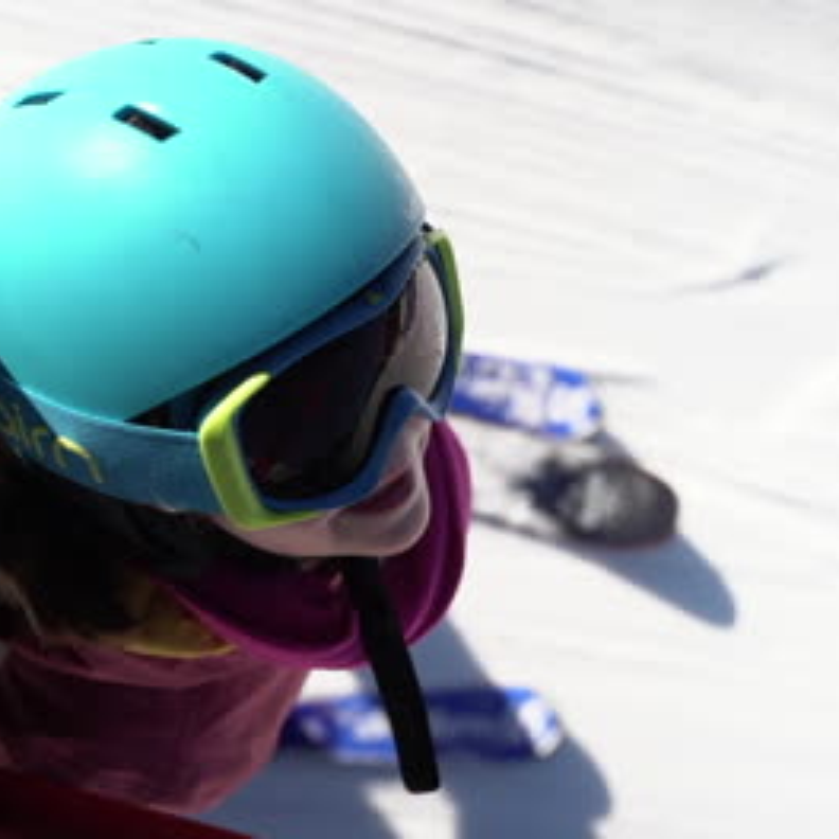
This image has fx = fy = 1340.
1. Give me the range from the camera to the ski goggles at <255, 408>.
A: 32.7 cm
B: 65.8 cm
B
2. Let me know the depth of the young girl at <192, 408>.
A: 133.4 cm
B: 93.2 cm
C: 65.1 cm
C
3. The goggle lens at <344, 395> and the blue ski at <529, 395>: which of them is farther from the lens?
A: the goggle lens
B: the blue ski
B
4. Depth to the turquoise ski helmet at <160, 224>, please.
A: 62.6 cm
B: 115.9 cm
A
5. Can you tell how far the spot at <586, 7> is from the camera?
A: 50.9 cm
B: 92.7 cm
C: 169.0 cm
C
6. Is the spot at <570, 71> less than 290 cm away from where the picture was taken?
A: No
B: Yes
B
7. Tell me the distance from the camera to the spot at <81, 246>.
A: 62.4 cm
B: 9.6 cm
C: 18.0 cm
D: 33.5 cm
A
